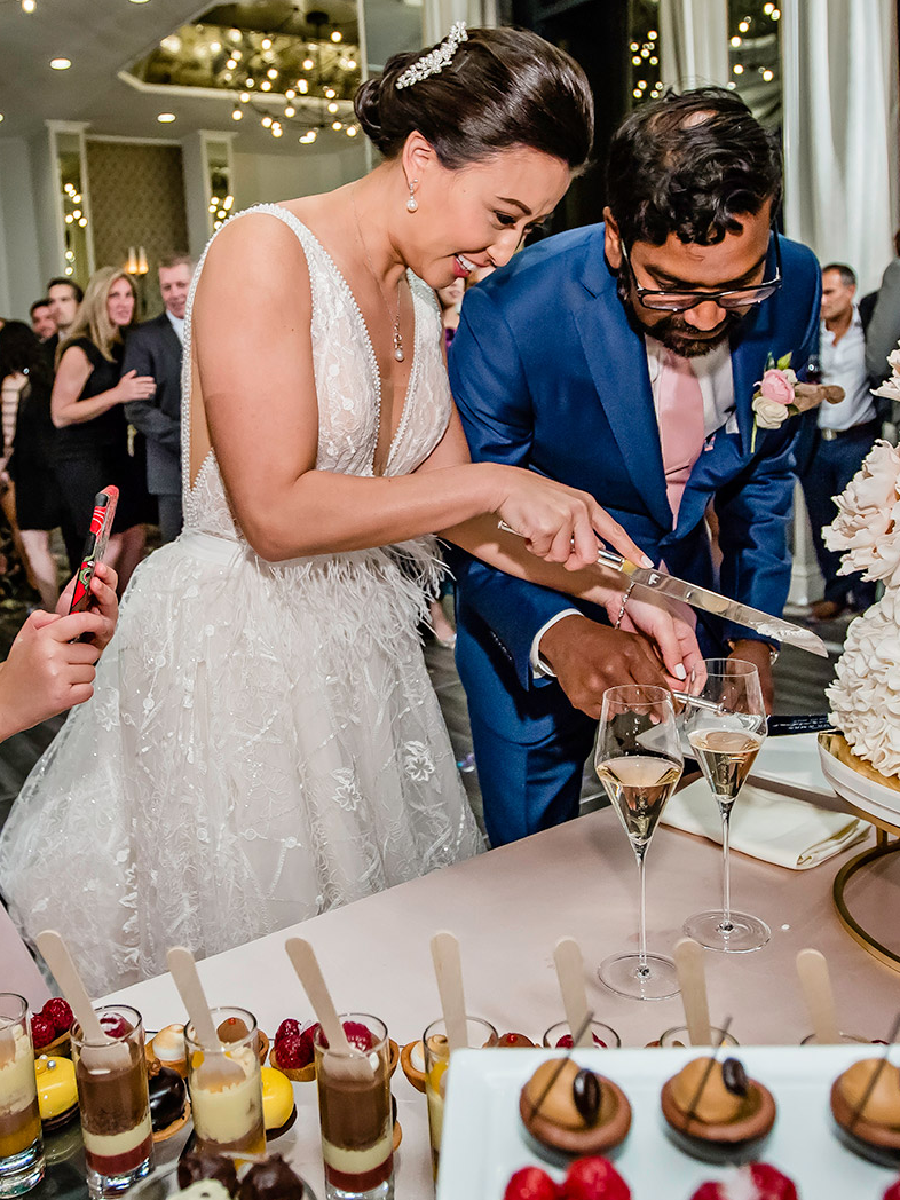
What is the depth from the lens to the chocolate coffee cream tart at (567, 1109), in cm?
79.9
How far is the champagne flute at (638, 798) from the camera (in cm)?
126.6
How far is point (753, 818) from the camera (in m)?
1.60
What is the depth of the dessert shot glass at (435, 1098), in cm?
96.6
